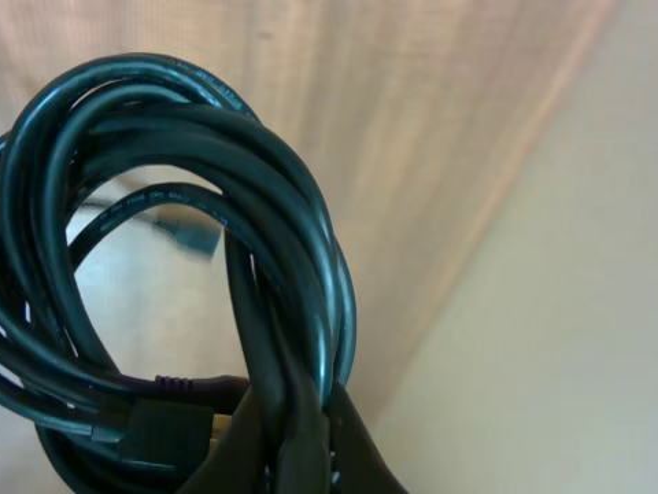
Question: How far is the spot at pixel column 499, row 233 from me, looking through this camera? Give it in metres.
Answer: 0.442 m.

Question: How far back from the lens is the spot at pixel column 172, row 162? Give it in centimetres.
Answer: 10.4 cm.

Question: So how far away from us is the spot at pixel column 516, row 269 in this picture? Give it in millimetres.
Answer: 434 mm.

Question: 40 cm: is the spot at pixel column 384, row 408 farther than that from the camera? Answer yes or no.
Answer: Yes.

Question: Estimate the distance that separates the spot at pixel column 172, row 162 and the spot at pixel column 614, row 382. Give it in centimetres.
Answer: 40.1 cm.

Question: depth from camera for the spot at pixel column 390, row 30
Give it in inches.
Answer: 9.9 in.

